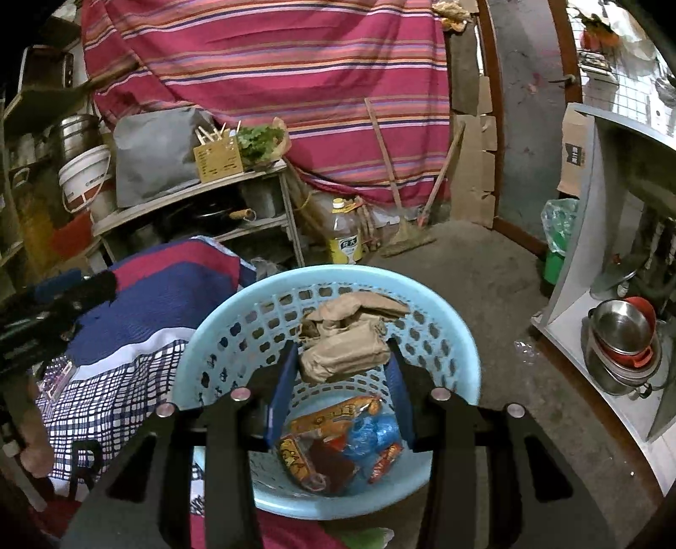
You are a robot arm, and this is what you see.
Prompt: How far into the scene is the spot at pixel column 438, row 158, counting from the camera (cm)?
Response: About 131.3 cm

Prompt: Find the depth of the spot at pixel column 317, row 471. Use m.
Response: About 0.266 m

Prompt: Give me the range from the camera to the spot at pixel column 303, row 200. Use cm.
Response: About 109.5 cm

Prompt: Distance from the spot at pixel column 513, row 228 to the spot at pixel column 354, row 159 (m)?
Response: About 0.972 m

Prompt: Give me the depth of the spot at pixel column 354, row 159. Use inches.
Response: About 47.7 in

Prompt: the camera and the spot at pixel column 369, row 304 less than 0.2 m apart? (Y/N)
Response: Y

